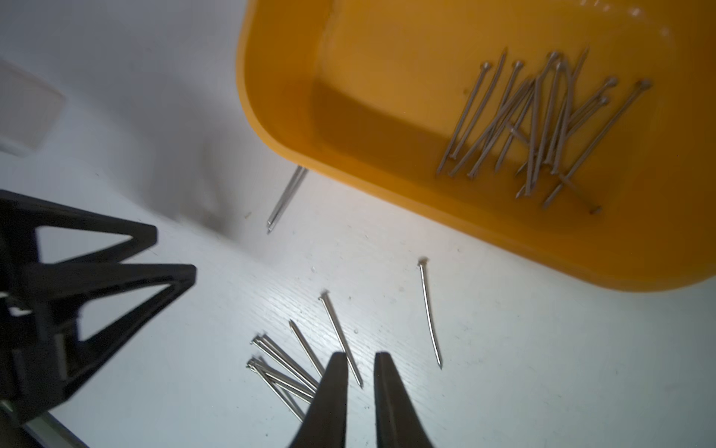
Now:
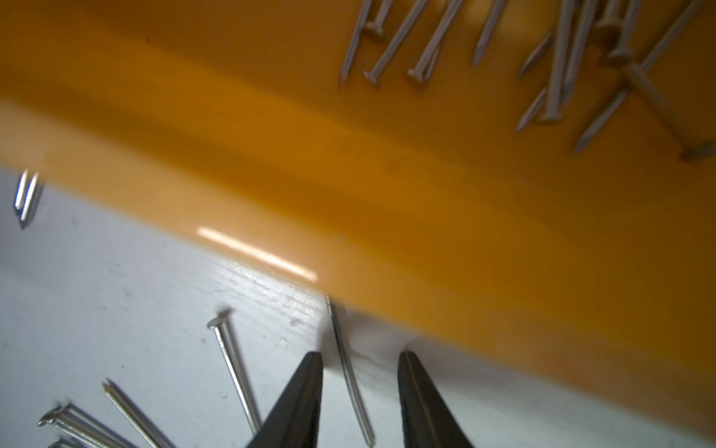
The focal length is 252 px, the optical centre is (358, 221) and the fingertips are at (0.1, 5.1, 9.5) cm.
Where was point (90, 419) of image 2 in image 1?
[274, 345]
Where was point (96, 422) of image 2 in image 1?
[277, 347]
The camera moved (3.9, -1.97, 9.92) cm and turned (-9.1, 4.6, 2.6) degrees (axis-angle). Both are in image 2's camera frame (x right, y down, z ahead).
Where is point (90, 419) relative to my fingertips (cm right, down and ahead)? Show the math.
Same point in image 1: (274, 345)
Lens distortion: small
With the camera's turn undone = (274, 345) rotated by (9.1, -4.6, -2.6) degrees = (262, 305)
Shift in x = 262 - 90 = 172 px
Pixels from centre = 262 - 358 = -96 px
Depth = (focal length · move right - pixels from centre · move ahead) / shift = (252 · 3.9 - (-96) · 9.92) / 172 = (982.8 - (-952.32)) / 172 = 1935.12 / 172 = 11.3 cm
Right of the camera ≈ -12.1 cm
Down from the camera ≈ 8.3 cm
From the fingertips = (right, down, depth) - fingertips = (-12.1, 8.3, 11.3) - (0.1, 5.1, 9.5) = (-12.2, 3.2, 1.8) cm
Would closing now pinch that exact spot? no
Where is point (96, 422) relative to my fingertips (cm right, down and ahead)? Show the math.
Same point in image 1: (277, 347)
Lens distortion: small
With the camera's turn undone = (277, 347) rotated by (9.1, -4.6, -2.6) degrees = (265, 307)
Shift in x = 265 - 96 = 169 px
Pixels from centre = 265 - 358 = -93 px
Depth = (focal length · move right - pixels from centre · move ahead) / shift = (252 · 3.9 - (-93) · 9.92) / 169 = (982.8 - (-922.56)) / 169 = 1905.36 / 169 = 11.3 cm
Right of the camera ≈ -11.8 cm
Down from the camera ≈ 8.4 cm
From the fingertips = (right, down, depth) - fingertips = (-11.8, 8.4, 11.3) - (0.1, 5.1, 9.5) = (-11.9, 3.3, 1.8) cm
Would closing now pinch that exact spot? no
